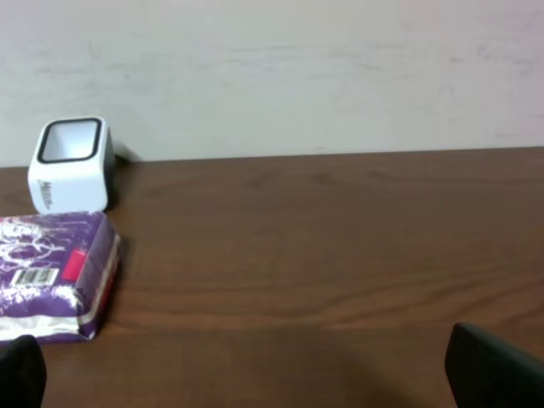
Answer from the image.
Turning the photo 90 degrees so its right edge becomes the bottom, would the purple packet near 21,283 be below or above the gripper?
A) below
B) above
Answer:
B) above
Splitting the image down the middle and listing items per half, on which half's list, right or left, does the purple packet near 21,283 not appear?
A) left
B) right
Answer:
B) right
